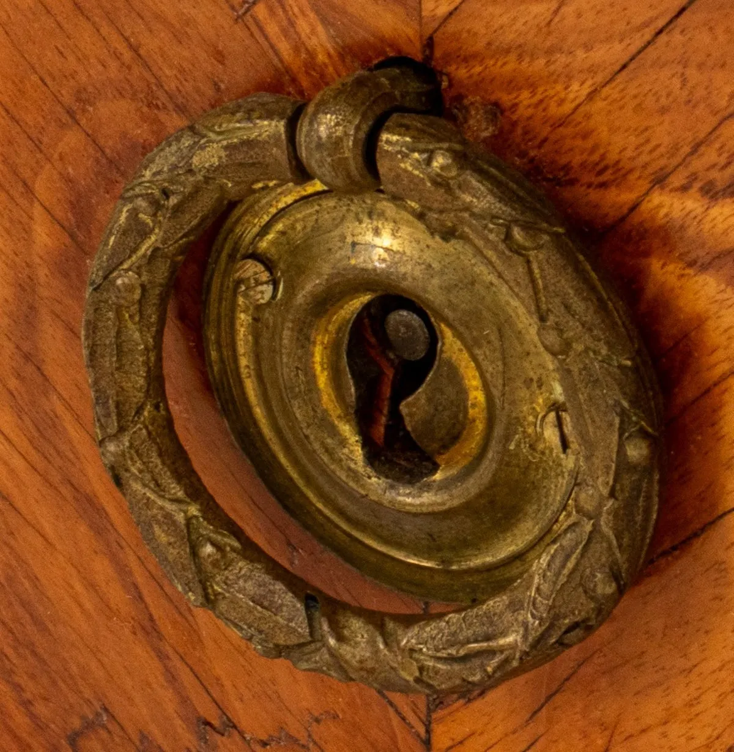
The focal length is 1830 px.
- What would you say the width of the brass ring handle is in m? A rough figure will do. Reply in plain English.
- Around 0.06 metres across.
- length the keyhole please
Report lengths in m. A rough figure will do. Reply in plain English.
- About 0.02 metres, I think.
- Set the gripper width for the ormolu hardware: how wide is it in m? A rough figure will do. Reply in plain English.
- Roughly 0.06 metres.
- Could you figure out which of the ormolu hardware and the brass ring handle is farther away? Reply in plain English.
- the ormolu hardware
